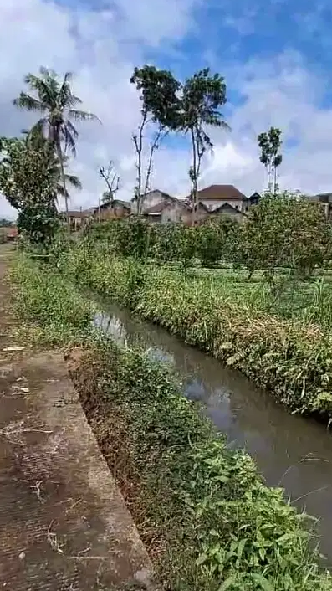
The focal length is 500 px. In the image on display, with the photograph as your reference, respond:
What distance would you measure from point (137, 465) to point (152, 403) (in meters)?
0.78

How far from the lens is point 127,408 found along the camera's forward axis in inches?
148

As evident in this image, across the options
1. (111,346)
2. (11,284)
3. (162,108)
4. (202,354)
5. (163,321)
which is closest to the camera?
(111,346)

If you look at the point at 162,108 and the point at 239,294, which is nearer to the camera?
the point at 239,294

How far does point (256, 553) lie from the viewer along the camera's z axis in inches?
78.0

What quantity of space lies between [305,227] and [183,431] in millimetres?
6336

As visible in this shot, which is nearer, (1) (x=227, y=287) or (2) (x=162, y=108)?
(1) (x=227, y=287)

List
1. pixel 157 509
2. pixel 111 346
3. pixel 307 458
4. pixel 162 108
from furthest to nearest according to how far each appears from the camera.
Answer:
pixel 162 108, pixel 111 346, pixel 307 458, pixel 157 509

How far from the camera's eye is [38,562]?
80.1 inches

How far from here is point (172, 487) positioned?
8.84ft

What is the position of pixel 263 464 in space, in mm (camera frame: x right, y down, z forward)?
(781, 1357, 4034)

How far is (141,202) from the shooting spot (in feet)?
108

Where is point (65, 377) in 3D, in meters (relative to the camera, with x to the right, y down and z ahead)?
(-0.90, 0.74, 4.52)

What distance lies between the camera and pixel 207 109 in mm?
29993

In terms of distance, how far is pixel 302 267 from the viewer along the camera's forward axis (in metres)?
8.70

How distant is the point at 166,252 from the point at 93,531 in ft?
54.1

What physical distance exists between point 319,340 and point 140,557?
3.47 meters

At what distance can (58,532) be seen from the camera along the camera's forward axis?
2227mm

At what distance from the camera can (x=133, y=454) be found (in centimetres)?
316

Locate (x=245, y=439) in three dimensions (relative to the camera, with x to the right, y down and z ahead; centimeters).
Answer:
(72, 131, 455)

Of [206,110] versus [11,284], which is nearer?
[11,284]

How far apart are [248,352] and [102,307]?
5.22 metres

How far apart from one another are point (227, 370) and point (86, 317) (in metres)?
2.27
